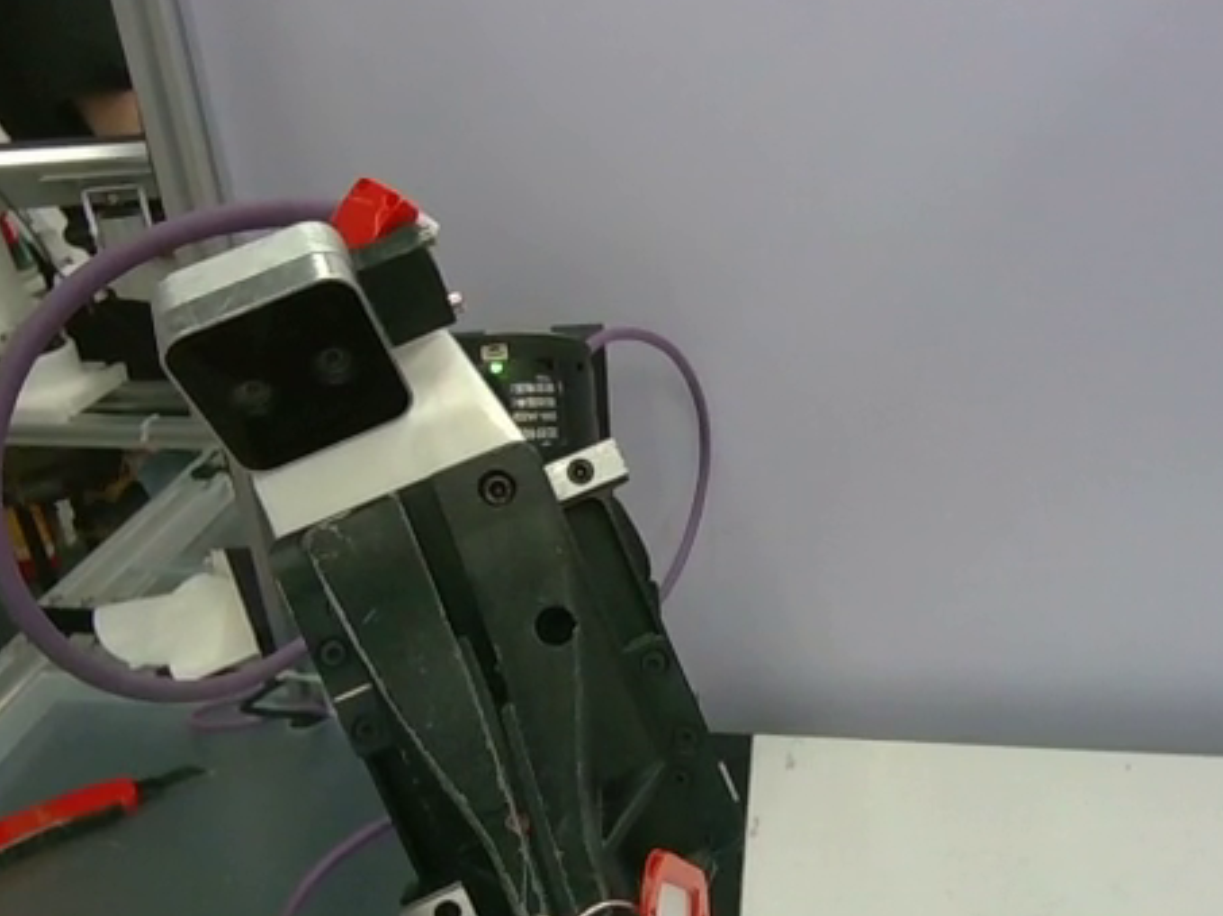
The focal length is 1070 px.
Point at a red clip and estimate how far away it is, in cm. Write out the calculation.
Location: (371, 209)
Edge pixels: (334, 225), (400, 195)
Span in pixels = √((400 − 334)² + (225 − 195)²) = 72 px
Physical span ≈ 1.5 cm
Depth = focal length × physical span / span in pixels = 1070 × 1.5 / 72 = 22.3 cm
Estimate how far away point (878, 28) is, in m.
0.553
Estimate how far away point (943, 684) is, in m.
0.780
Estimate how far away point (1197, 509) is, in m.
0.689
